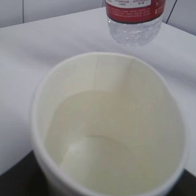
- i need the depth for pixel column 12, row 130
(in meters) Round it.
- About 0.20 m
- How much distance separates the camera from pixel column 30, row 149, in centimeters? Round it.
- About 19 cm
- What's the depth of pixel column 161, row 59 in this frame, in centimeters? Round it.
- About 41 cm
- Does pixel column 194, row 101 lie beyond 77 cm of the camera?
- No
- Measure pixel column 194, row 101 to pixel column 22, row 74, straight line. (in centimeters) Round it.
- About 26 cm
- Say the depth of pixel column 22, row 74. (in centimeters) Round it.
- About 27 cm
